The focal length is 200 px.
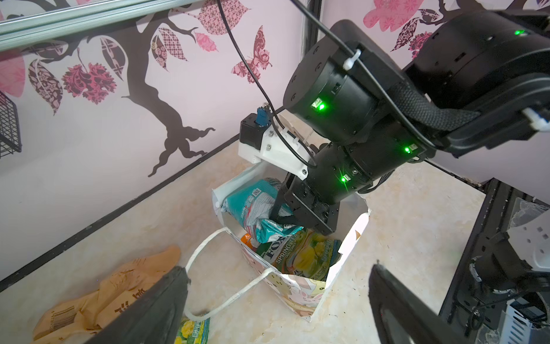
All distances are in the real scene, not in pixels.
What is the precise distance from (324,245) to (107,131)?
1.883 ft

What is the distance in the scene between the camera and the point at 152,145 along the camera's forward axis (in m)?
0.59

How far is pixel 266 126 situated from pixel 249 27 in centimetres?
54.9

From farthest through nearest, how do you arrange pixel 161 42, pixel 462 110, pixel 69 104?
1. pixel 161 42
2. pixel 69 104
3. pixel 462 110

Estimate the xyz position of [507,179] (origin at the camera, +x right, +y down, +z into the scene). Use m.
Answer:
(0.689, 0.021, 0.584)

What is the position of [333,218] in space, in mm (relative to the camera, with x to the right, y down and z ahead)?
(66, 48, 223)

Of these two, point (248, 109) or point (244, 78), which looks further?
point (248, 109)

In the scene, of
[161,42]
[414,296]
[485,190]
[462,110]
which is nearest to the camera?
[414,296]

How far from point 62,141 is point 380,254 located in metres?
0.78

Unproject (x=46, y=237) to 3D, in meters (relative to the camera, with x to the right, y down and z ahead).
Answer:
(-0.583, 0.155, 0.511)

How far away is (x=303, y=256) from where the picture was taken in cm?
39.7

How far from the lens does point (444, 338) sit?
0.06 metres

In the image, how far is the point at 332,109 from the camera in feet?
0.47

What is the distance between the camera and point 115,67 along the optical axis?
437 millimetres

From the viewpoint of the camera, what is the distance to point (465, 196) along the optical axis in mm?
573

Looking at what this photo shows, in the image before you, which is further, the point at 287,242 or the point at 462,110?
the point at 287,242

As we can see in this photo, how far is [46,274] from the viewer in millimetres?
483

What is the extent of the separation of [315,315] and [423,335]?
1.395 feet

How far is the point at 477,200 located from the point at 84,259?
106.3 centimetres

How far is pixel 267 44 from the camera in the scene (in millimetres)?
694

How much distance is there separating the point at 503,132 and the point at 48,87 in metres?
0.66

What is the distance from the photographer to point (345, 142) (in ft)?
0.54

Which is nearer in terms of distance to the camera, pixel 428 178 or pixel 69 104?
pixel 69 104
